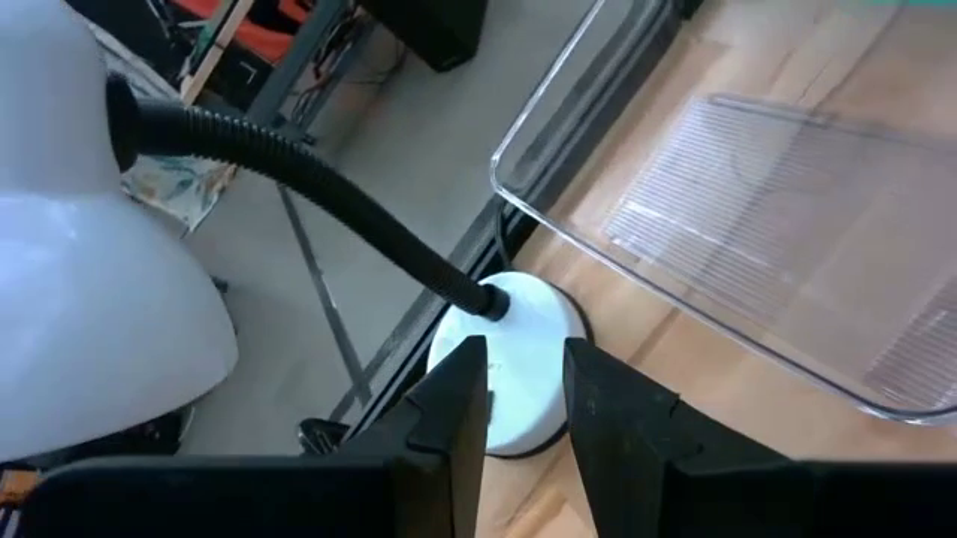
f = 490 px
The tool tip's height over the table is 18.7 cm.
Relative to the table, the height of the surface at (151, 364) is 22.4 cm.
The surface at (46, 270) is 26.2 cm above the table.
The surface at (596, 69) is 1.8 cm above the table.
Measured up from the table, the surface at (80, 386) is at 24.1 cm.
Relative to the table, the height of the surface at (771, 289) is 0.0 cm.
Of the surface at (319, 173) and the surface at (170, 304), the surface at (319, 173) is lower.
